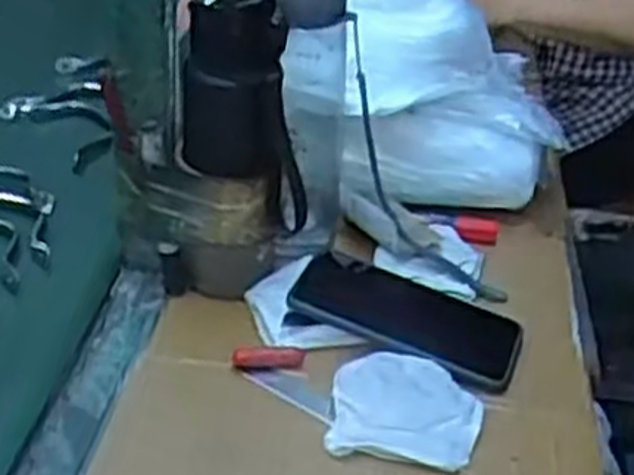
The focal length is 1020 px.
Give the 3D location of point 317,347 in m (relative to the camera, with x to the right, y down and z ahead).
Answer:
(0.000, 0.078, 0.724)

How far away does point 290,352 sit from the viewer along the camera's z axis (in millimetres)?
716

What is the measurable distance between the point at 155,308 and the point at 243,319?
68 millimetres

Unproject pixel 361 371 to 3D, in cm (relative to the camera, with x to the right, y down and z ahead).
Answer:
(3.0, 9.0, 68.8)

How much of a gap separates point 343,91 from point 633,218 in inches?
25.93

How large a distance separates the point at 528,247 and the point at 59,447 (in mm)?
427

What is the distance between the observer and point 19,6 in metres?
1.362

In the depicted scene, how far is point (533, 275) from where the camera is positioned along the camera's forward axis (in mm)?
832

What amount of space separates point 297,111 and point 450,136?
0.138 metres

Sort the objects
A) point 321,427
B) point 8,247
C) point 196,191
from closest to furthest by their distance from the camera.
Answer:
point 321,427 < point 196,191 < point 8,247

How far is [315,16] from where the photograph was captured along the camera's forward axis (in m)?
0.786

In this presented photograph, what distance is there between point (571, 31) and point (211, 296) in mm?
667

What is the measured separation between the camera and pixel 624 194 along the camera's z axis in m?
1.375

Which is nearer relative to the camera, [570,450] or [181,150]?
[570,450]

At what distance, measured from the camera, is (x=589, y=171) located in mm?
1321

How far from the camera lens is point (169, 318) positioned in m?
0.757

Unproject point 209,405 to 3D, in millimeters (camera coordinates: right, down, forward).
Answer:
(-71, 111, 681)

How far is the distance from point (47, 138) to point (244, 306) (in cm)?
33.6

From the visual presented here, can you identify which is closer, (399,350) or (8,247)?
(399,350)

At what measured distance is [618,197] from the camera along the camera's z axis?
1.379 metres

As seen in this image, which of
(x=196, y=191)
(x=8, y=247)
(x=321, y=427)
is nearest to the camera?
(x=321, y=427)

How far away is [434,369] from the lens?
2.284ft
